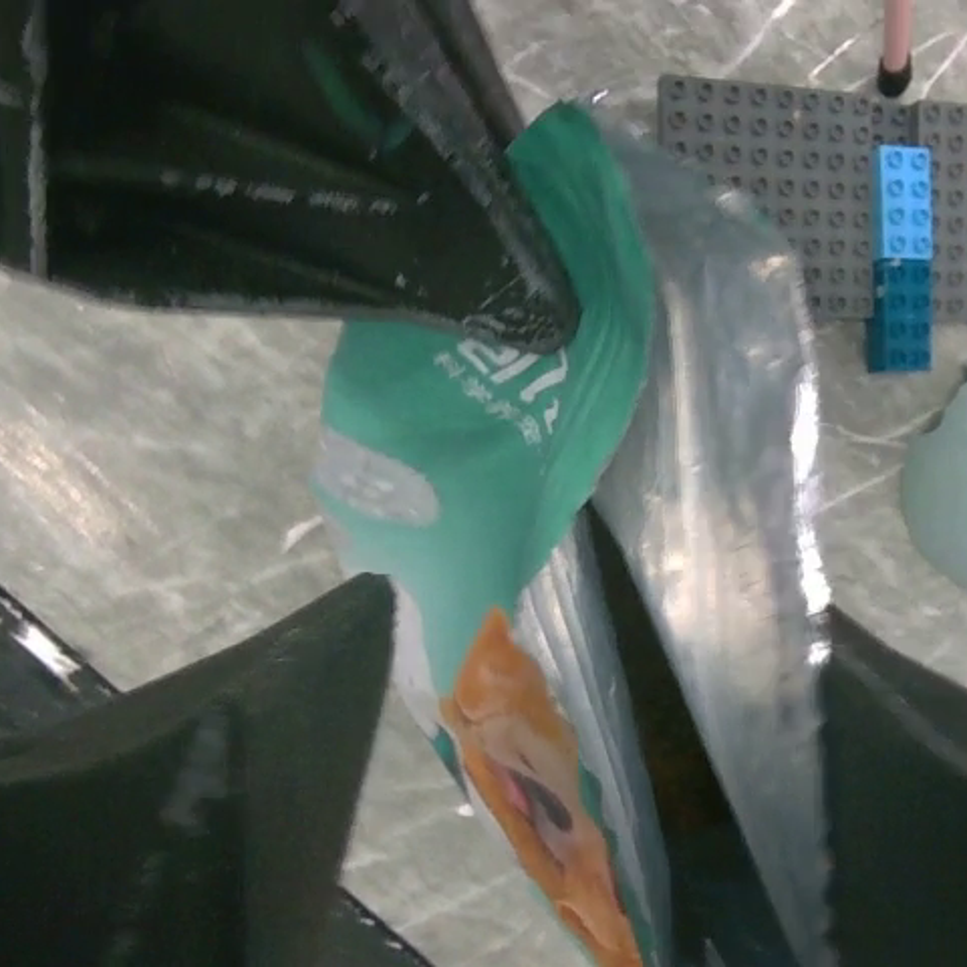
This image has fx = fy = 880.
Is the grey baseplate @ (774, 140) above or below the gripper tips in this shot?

above

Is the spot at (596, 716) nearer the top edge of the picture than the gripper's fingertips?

no

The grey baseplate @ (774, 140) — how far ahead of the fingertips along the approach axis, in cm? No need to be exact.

37

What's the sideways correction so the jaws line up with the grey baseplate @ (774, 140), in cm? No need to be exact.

right by 10

